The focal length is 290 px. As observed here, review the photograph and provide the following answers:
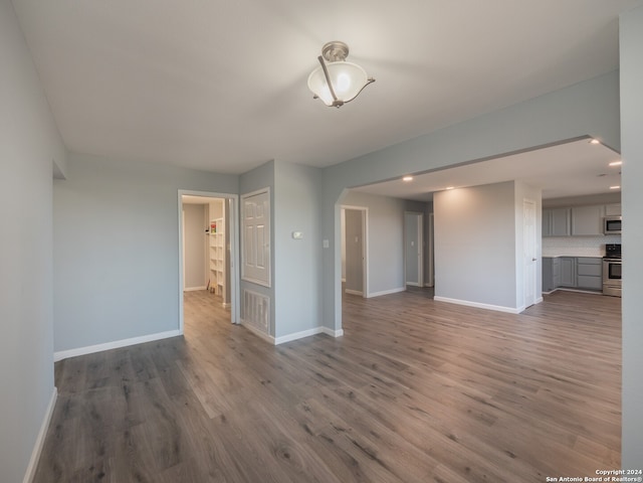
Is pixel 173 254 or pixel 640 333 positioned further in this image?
pixel 173 254

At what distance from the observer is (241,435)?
210 centimetres

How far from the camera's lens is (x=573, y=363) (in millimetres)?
3186

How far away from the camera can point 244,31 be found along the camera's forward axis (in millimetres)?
1507

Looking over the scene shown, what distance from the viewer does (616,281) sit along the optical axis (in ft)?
21.6

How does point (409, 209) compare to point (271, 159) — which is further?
point (409, 209)

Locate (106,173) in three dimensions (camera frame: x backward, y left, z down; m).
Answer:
(-3.73, 2.78, -0.88)

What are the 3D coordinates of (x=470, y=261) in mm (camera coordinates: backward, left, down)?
(-5926, -3072, 403)

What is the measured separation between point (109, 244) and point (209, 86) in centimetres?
286

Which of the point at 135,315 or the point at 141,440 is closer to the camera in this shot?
the point at 141,440

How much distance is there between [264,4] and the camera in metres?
1.33

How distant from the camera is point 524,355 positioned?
3.41 meters

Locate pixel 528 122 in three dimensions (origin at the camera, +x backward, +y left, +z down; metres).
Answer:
(-2.24, -1.61, -0.93)

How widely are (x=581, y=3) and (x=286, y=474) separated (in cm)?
294

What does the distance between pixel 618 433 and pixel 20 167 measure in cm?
422

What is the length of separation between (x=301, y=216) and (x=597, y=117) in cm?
312

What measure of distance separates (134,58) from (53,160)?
5.04 ft

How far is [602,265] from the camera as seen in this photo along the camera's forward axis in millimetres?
6875

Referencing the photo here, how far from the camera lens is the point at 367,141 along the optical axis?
316 cm

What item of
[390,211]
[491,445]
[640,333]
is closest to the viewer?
[640,333]

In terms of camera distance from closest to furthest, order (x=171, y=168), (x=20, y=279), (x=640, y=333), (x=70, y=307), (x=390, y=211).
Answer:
(x=640, y=333) → (x=20, y=279) → (x=70, y=307) → (x=171, y=168) → (x=390, y=211)

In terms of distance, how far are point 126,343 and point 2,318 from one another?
9.60ft

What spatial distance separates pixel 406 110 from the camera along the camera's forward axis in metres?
2.40
